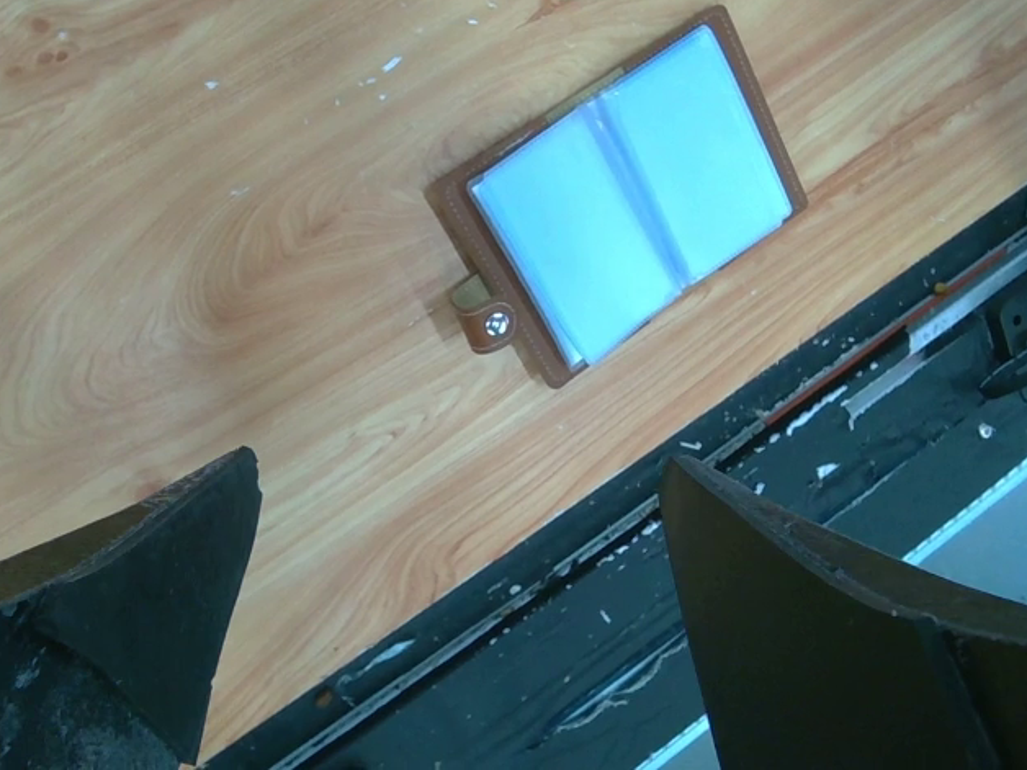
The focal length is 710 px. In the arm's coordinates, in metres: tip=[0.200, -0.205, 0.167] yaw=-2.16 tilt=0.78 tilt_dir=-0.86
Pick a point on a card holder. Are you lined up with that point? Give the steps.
Card holder: at (643, 182)
Spot straight below the gripper: (362, 371)
Gap right in the picture ≈ 0.122 m
Gap up in the picture ≈ 0.083 m
Picture right, in the arm's axes = (cos(yaw), sin(yaw)) = (cos(-2.16), sin(-2.16)) = (-0.556, -0.831)
Picture up, in the arm's axes = (-sin(yaw), cos(yaw)) = (0.831, -0.556)
Move = gap right * picture right + gap up * picture up = 0.122 * (-0.556, -0.831) + 0.083 * (0.831, -0.556) = (0.001, -0.148) m
New position = tip + move = (0.200, -0.205) + (0.001, -0.148) = (0.201, -0.353) m
Length of the move = sqrt(0.001^2 + (-0.148)^2) = 0.148 m
Lined up (within 0.02 m)? 0.148 >= 0.02, so no
